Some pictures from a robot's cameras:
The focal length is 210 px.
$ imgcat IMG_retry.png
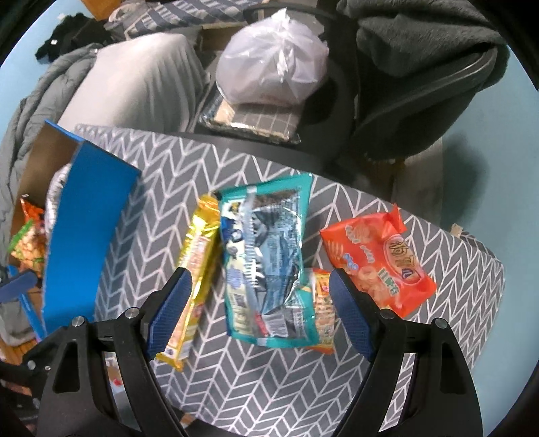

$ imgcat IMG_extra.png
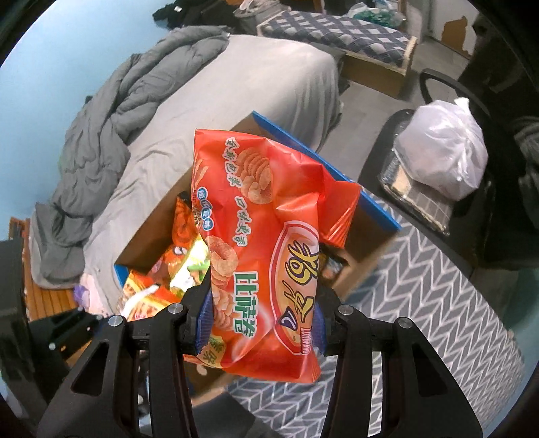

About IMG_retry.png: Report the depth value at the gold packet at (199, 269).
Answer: 198 mm
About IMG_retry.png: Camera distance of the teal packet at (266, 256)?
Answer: 166 mm
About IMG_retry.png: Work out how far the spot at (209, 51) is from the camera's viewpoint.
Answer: 1085 mm
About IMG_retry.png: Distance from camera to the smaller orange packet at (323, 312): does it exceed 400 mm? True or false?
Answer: false
